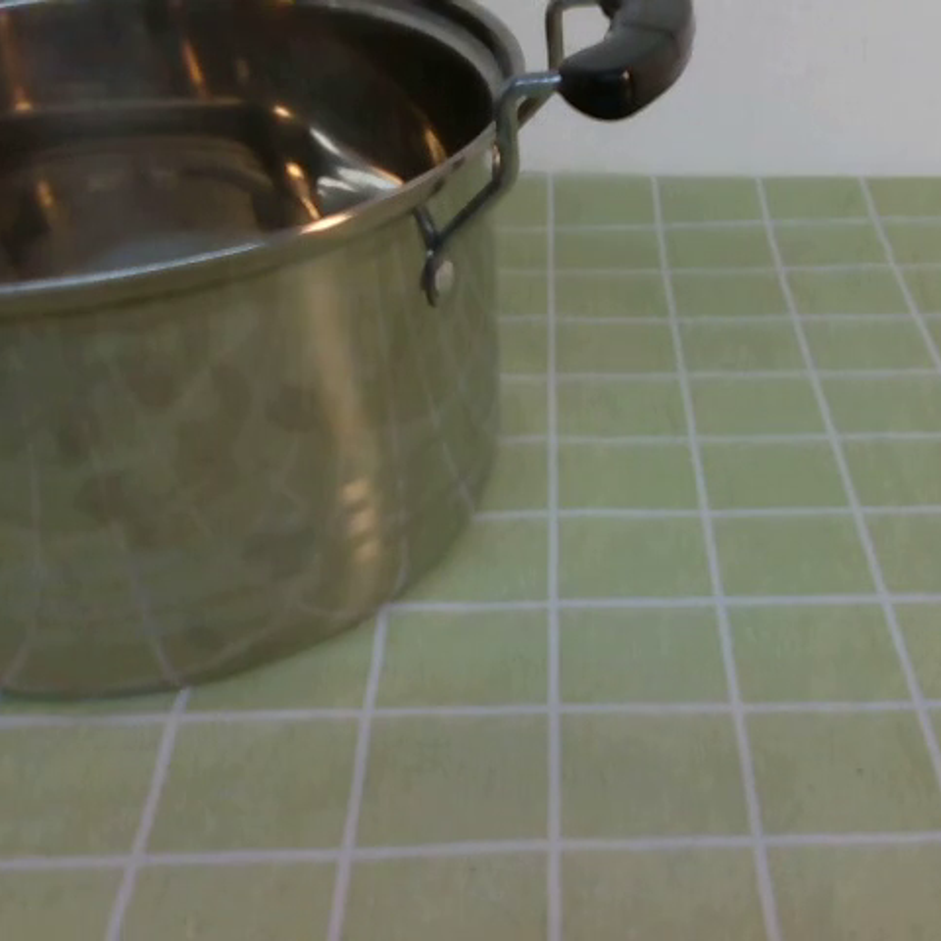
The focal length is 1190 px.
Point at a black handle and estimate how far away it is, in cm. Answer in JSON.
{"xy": [616, 77], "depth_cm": 23.9}
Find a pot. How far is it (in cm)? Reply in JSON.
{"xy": [242, 371], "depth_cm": 25.4}
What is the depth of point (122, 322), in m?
0.23
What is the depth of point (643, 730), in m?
0.31
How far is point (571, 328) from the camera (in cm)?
45.0
